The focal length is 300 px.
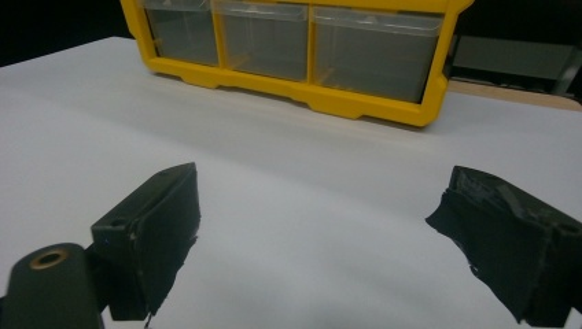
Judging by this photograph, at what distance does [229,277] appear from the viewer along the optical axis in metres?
0.18

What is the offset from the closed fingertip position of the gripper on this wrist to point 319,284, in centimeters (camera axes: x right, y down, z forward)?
(0.8, 6.3, 6.0)

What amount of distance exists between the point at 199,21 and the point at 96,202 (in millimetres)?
240

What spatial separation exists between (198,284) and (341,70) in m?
0.24

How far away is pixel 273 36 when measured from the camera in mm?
323

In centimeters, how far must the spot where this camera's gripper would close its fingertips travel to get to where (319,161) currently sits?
15.5

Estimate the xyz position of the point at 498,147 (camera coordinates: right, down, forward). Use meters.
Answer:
(0.195, -0.016, 0.278)

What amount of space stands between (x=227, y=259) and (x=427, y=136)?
224mm

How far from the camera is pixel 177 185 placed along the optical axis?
0.259 ft

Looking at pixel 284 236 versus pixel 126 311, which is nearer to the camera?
pixel 126 311

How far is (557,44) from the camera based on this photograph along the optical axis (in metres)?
1.46

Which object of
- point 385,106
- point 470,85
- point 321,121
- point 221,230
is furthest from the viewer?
point 470,85

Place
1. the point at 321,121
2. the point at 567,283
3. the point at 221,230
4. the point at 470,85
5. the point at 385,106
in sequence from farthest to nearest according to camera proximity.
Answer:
the point at 470,85, the point at 321,121, the point at 385,106, the point at 221,230, the point at 567,283

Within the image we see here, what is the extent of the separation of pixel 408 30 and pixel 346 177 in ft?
0.45

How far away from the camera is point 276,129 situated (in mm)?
310

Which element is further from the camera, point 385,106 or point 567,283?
point 385,106

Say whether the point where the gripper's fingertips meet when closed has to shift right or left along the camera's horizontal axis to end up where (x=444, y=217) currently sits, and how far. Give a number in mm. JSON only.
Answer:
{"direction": "right", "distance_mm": 40}

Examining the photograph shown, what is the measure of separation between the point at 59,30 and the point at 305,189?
711 millimetres

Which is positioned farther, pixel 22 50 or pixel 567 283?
pixel 22 50

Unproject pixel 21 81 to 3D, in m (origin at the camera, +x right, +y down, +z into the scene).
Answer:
(-0.388, -0.119, 0.427)

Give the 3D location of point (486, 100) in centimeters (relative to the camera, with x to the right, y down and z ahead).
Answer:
(23.5, -7.6, 35.5)

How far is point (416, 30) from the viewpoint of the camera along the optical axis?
0.822ft

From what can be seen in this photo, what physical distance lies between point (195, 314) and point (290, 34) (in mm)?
270

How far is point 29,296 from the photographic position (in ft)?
0.17

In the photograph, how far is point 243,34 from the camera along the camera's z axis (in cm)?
33.9

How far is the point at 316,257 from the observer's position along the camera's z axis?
18.7cm

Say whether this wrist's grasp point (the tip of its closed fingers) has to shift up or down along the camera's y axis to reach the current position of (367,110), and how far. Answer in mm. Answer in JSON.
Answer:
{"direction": "up", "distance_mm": 62}
